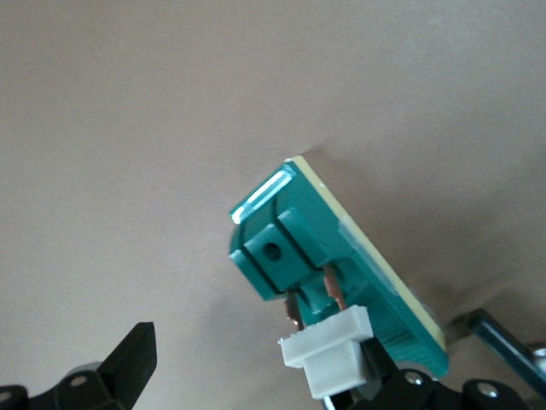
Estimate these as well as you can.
Quick one: point (x=415, y=301) or point (x=125, y=23), which is farther out from the camera? Answer in a sentence. Answer: Of point (x=125, y=23) and point (x=415, y=301), the one with the larger depth is point (x=125, y=23).
What is the distance between the camera and point (x=213, y=390), in mm? Answer in a sentence. Answer: By my estimate, point (x=213, y=390) is 239 millimeters from the camera.
How far away does point (x=453, y=109) sit from the point where this was shot, in mm? Answer in a sentence. Answer: Point (x=453, y=109) is at a depth of 144 millimeters.
how far is it point (x=32, y=132) to point (x=404, y=82)
In mm, please. Answer in a sentence. Answer: In the real scene, point (x=32, y=132) and point (x=404, y=82) are separated by 260 millimeters, point to point.
Find the real distance, not the image one, between point (x=125, y=23) and point (x=453, y=109). In mm, please. Answer in a sentence. Answer: Taking depth into account, point (x=125, y=23) and point (x=453, y=109) are 187 millimeters apart.
